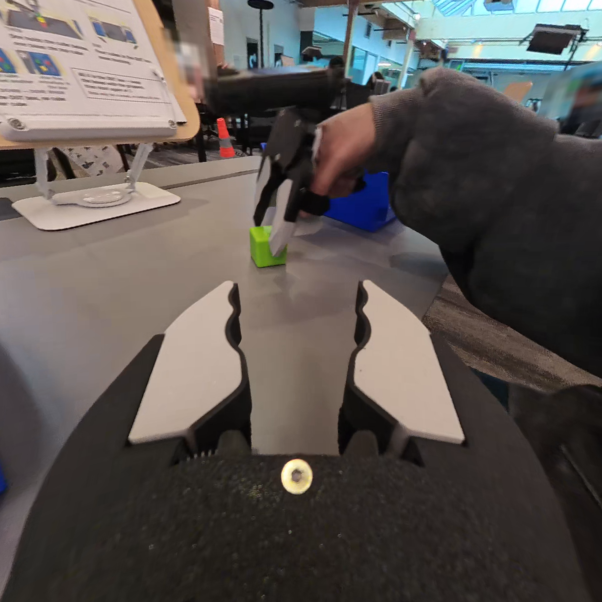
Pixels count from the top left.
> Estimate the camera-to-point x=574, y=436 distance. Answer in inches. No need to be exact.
9 inches
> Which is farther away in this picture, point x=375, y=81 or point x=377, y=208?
Point x=375, y=81
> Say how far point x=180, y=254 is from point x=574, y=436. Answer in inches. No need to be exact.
19 inches
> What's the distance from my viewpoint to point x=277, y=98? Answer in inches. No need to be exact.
9 inches
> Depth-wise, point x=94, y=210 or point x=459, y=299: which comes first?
Point x=94, y=210
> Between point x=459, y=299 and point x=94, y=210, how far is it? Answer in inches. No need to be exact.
69 inches
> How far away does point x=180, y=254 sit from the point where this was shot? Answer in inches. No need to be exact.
14 inches
